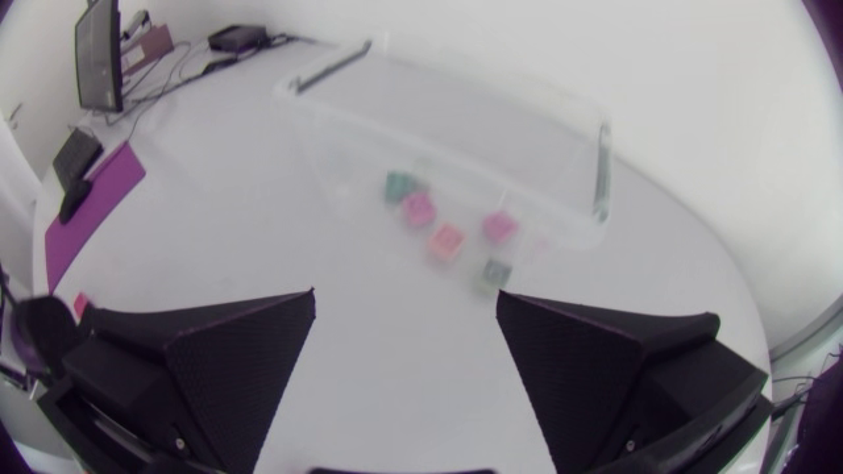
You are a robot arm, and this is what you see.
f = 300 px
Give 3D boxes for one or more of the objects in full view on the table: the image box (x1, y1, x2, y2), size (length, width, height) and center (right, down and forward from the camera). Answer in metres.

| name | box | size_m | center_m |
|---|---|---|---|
| clear plastic container | [274, 42, 611, 280] | [0.291, 0.193, 0.179] | [0.022, -0.076, 0.301] |

